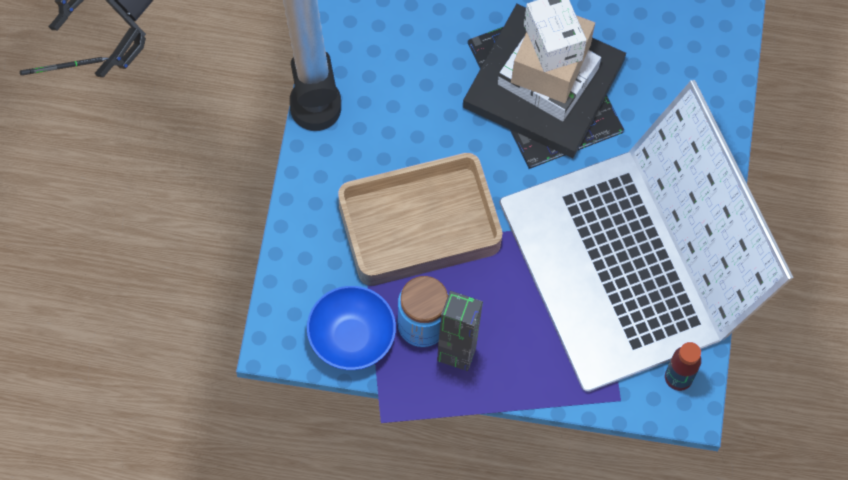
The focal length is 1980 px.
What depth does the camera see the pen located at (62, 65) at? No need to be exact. Approx. 2.7 m.
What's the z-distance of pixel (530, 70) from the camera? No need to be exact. Approx. 2.9 m.
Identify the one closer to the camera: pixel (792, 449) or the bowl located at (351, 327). The bowl located at (351, 327).
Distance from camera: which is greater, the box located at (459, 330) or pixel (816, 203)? Pixel (816, 203).
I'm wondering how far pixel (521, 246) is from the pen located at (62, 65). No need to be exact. Approx. 0.7 m.
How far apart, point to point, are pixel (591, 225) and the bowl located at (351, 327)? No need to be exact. Approx. 0.4 m.
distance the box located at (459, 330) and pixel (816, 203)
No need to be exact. Approx. 1.5 m.
